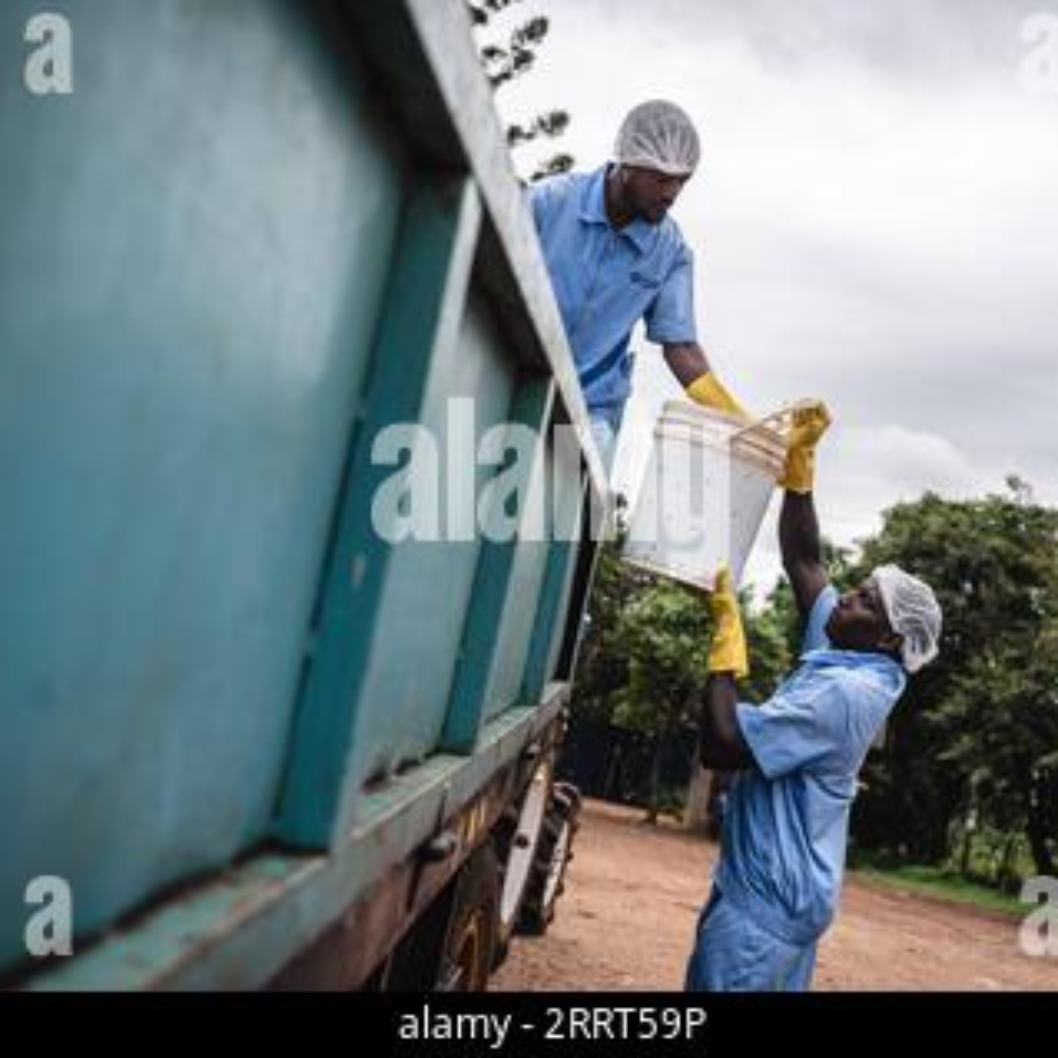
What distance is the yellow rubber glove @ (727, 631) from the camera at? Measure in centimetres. 363.1 centimetres.
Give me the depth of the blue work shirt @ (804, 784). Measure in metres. 3.463 metres.
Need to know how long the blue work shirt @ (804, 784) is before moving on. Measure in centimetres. 72.0 centimetres.
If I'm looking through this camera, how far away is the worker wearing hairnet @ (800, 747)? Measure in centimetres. 340.5 centimetres.
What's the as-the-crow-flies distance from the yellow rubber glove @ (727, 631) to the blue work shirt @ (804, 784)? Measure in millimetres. 383 millimetres.
